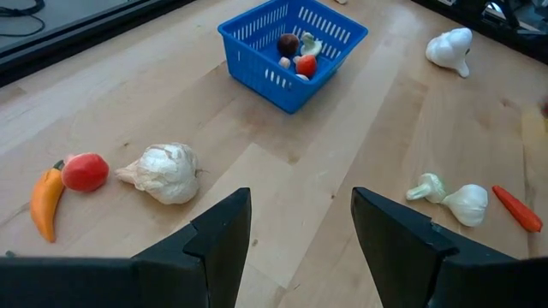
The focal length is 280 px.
Turn this photo 90° to the right: does the garlic bulb end up below or above the orange pepper at pixel (44, 201)?
below
Gripper's trailing side when heading for the orange pepper at pixel (44, 201), camera view: left or right?
right
To place a caption next to the garlic bulb outside the gap between the garlic bulb and the gripper, should it sit to the right or left of the garlic bulb?
left
